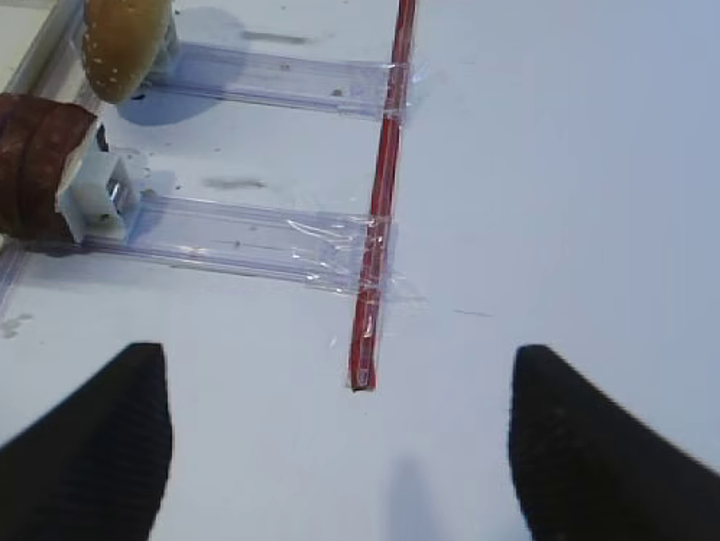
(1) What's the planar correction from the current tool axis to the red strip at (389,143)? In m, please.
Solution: right: 0.03 / down: 0.04
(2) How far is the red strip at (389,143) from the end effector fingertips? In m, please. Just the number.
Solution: 0.27
